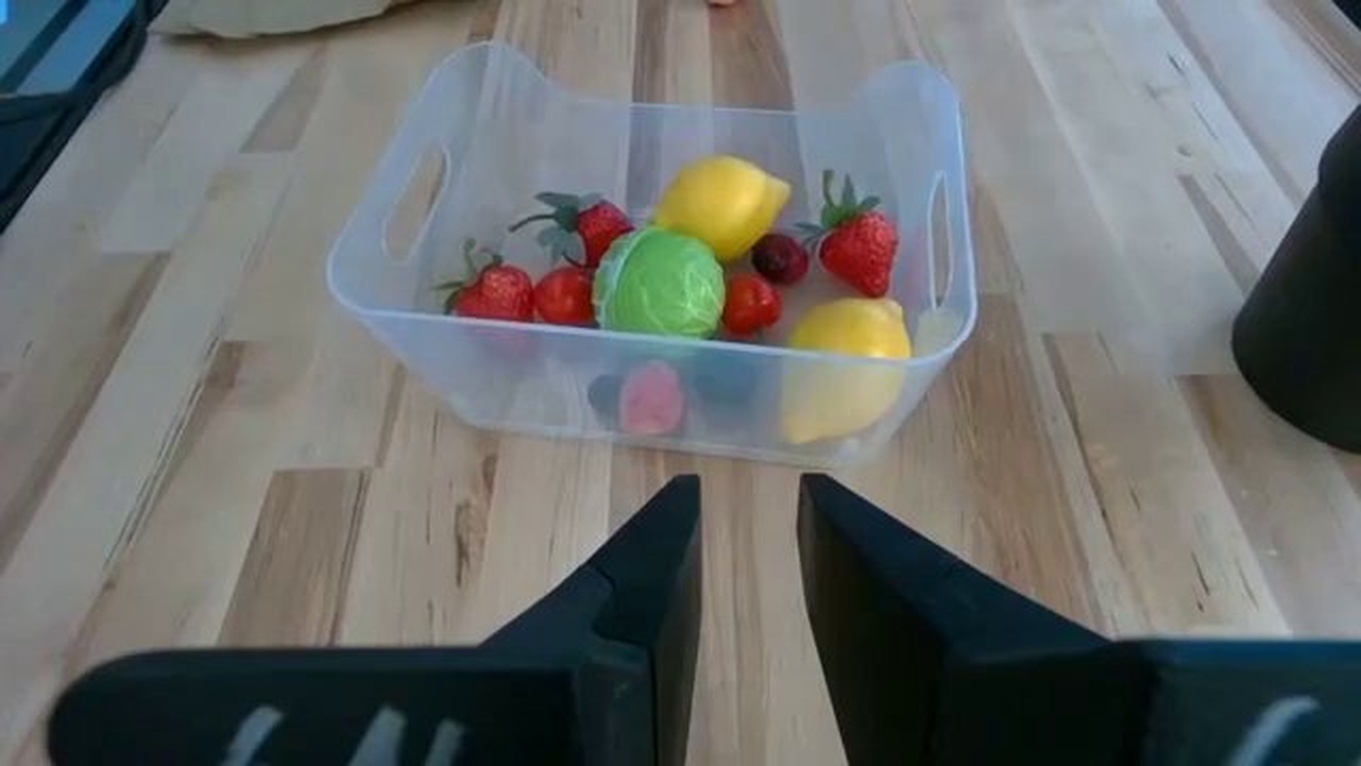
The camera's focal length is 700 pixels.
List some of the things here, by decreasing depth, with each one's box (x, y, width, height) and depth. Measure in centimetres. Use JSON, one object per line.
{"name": "clear plastic bin", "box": [327, 43, 649, 423], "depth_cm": 30.6}
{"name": "red strawberry", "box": [510, 192, 124, 76], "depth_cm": 29.9}
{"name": "red strawberry", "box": [800, 170, 97, 128], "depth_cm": 28.2}
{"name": "yellow lemon", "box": [653, 155, 138, 107], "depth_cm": 28.1}
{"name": "red cherry tomato", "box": [534, 266, 59, 60], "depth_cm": 28.0}
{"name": "red strawberry", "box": [436, 240, 98, 81], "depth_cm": 27.9}
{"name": "red cherry tomato", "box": [723, 272, 60, 66], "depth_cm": 27.6}
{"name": "green toy cabbage", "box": [593, 228, 132, 110], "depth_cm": 25.3}
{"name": "yellow lemon", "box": [783, 298, 129, 147], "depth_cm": 22.0}

